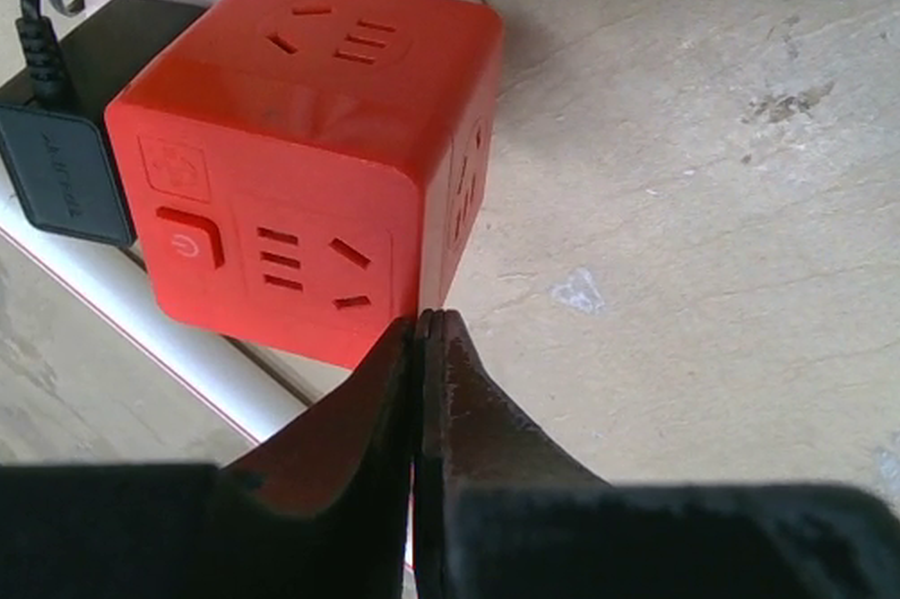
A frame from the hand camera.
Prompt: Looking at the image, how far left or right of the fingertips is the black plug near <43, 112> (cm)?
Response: left 7

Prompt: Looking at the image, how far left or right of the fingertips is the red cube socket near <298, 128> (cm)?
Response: left 2

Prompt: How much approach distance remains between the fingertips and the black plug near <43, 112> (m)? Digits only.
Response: 0.03

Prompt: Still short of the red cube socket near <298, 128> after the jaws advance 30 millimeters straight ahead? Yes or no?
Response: No

